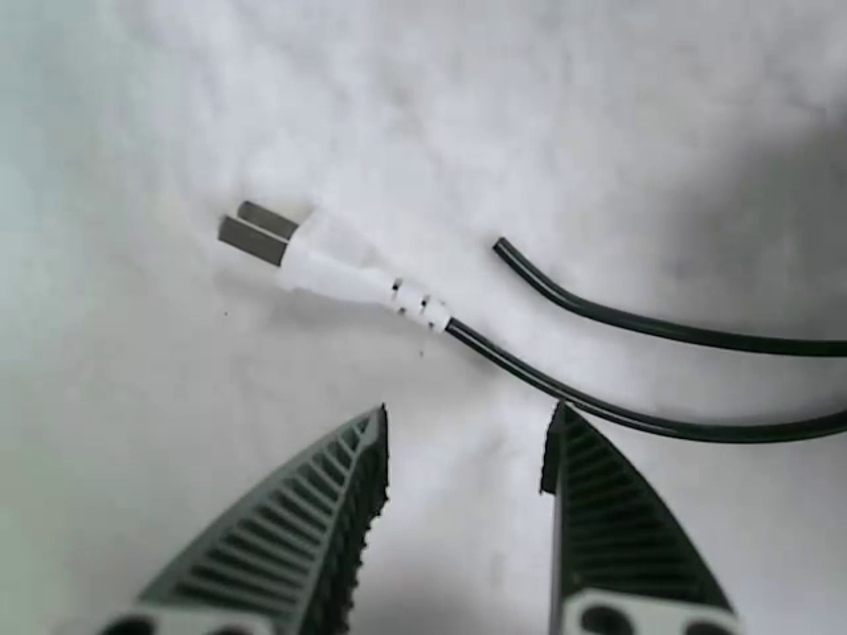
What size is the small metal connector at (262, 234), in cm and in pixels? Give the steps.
Physical size ≈ 1.5 cm
Endpoints: (226, 217), (286, 245)
Size in pixels = √((286 − 226)² + (245 − 217)²) = 66 px
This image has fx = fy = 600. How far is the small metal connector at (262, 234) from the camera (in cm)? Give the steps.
Distance = focal length × physical size ÷ size in pixels = 600 × 1.5 ÷ 66 = 13.6 cm
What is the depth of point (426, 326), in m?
0.142
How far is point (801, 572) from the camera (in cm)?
13.9
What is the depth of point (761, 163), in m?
0.126
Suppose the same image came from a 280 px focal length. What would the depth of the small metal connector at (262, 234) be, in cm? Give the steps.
Distance = focal length × physical size ÷ size in pixels = 280 × 1.5 ÷ 66 = 6.4 cm
